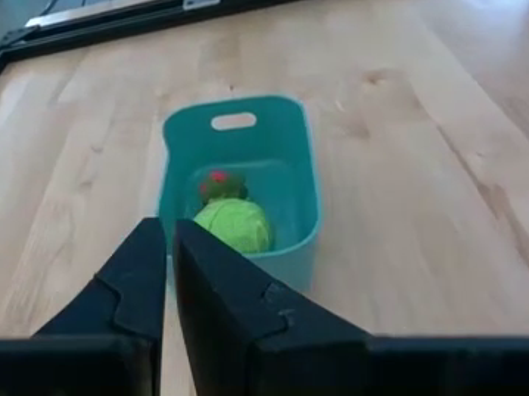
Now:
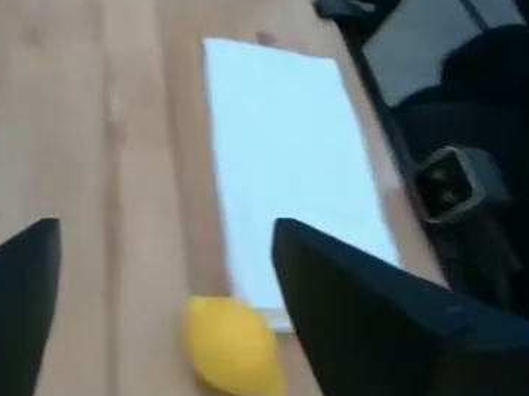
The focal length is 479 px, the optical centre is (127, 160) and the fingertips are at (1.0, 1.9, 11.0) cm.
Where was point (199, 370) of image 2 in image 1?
out of view
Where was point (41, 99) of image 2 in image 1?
[395, 177]
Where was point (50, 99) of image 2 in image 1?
[404, 175]
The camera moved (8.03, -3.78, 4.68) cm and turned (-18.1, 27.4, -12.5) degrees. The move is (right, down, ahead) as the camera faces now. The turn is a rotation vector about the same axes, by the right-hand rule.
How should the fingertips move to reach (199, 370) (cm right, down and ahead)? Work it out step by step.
Match in image 1: out of view, so can't triangulate
Depth by eye ≈ 24.2 cm
Right of the camera = (x − centre x) × depth ÷ focal length = (199 − 127) × 24.2 ÷ 479 = 3.6 cm
Down from the camera = (y − centre y) × depth ÷ focal length = (370 − 160) × 24.2 ÷ 479 = 10.6 cm
From the fingertips = (right, down, depth) − fingertips = (3.6, 10.6, 24.2) − (1.0, 1.9, 11.0) = (2.6, 8.7, 13.2) cm
Between the fingers? no
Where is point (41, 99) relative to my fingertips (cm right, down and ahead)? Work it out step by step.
Match in image 1: (395, 177)
Lens distortion: small
Without the rotation = (395, 177) rotated by (18.1, -27.4, 12.5) degrees = (152, 57)
Shift in x = 152 − 41 = 111 px
Pixels from centre = 152 − 127 = 25 px
Depth = (focal length × move right − pixels from centre × move ahead) ÷ shift = (479 × 8.03 − 25 × 4.68) ÷ 111 = (3846.37 − 117) ÷ 111 = 3729.37 ÷ 111 = 33.6 cm
Right of the camera = (x − centre x) × depth ÷ focal length = (41 − 127) × 33.6 ÷ 479 = -6.0 cm
Down from the camera = (y − centre y) × depth ÷ focal length = (99 − 160) × 33.6 ÷ 479 = -4.3 cm
From the fingertips = (right, down, depth) − fingertips = (-6.0, -4.3, 33.6) − (1.0, 1.9, 11.0) = (-7.0, -6.2, 22.6) cm
Between the fingers? no
